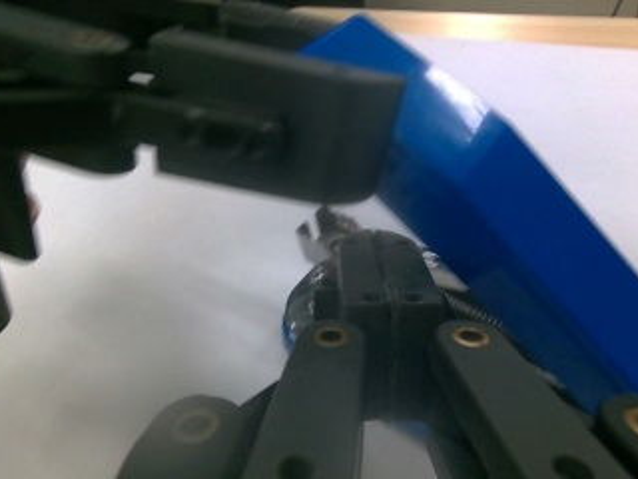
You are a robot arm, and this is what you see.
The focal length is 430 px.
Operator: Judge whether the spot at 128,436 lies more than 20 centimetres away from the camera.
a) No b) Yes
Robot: a
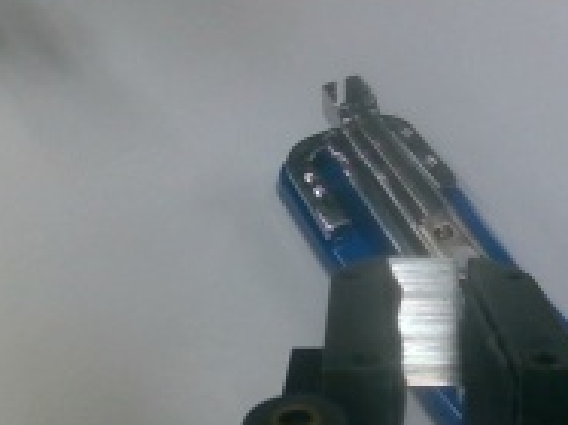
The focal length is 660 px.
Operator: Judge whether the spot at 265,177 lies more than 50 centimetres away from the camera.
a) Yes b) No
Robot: b
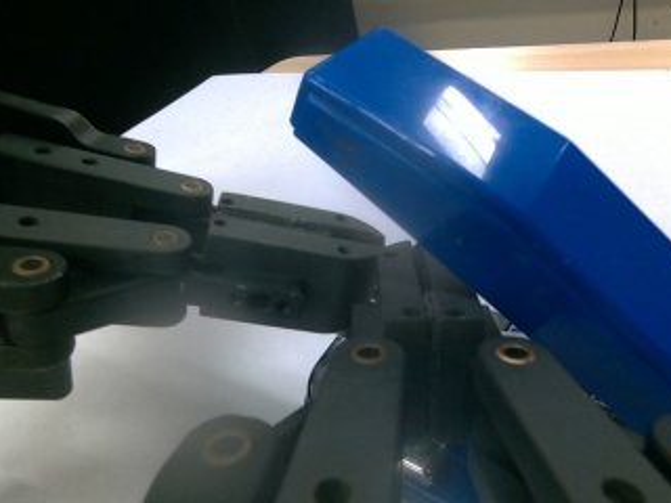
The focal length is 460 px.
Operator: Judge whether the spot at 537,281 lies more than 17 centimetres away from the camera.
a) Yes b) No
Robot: b
